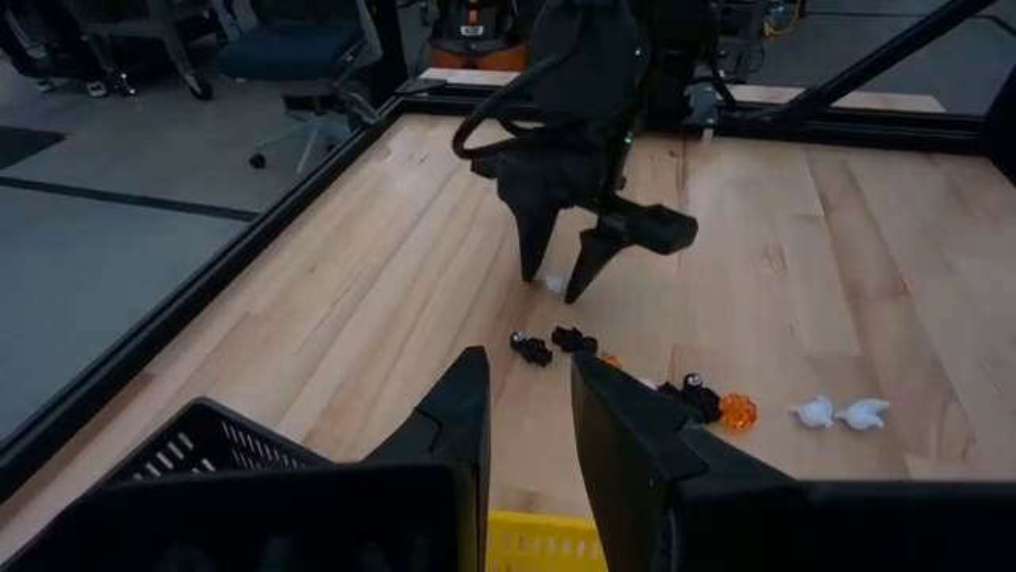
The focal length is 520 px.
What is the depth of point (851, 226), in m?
0.495
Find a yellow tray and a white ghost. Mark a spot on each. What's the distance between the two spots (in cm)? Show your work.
Yellow tray: at (537, 542), depth: about 24.1 cm
White ghost: at (813, 412), depth: about 33.0 cm
Offset in the image plane: about 18.8 cm
Depth offset = 33.0 - 24.1 = 8.9 cm
Total distance = sqrt(offset in the image plane^2 + depth offset^2) = sqrt(18.8^2 + 8.9^2) = 20.8 cm
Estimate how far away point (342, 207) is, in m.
0.561
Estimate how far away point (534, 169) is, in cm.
34.9
